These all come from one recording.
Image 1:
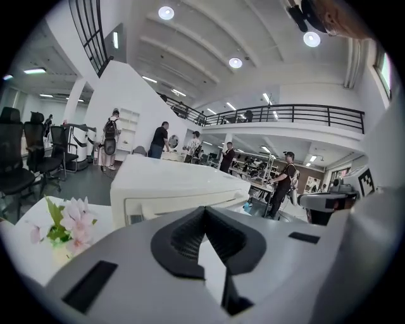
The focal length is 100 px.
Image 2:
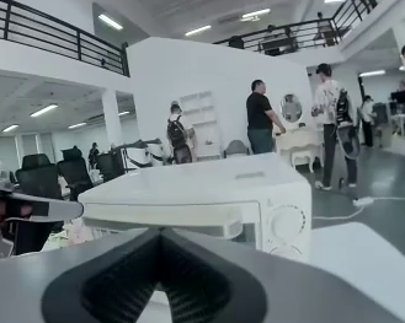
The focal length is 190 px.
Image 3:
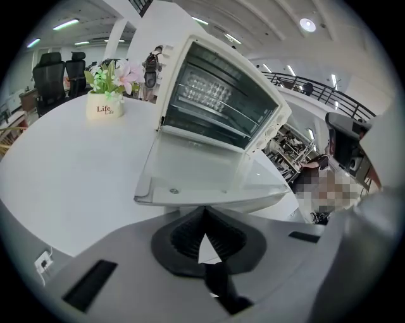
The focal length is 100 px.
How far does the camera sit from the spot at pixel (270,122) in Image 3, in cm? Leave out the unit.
28

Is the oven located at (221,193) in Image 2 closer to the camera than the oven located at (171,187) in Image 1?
no

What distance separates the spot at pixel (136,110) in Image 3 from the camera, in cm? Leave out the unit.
31

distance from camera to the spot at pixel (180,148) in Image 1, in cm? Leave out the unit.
416

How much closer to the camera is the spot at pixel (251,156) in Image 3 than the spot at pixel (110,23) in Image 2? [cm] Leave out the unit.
441

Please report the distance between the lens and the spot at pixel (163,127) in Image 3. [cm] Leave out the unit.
23

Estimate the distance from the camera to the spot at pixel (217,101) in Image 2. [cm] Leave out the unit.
382

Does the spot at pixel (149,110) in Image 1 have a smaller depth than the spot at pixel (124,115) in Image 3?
no

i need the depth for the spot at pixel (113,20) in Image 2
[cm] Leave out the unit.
462

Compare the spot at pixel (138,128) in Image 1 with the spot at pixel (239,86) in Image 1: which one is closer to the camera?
spot at pixel (138,128) in Image 1

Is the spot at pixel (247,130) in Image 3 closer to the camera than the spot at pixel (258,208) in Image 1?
yes

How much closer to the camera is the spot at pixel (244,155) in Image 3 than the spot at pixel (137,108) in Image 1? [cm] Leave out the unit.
235

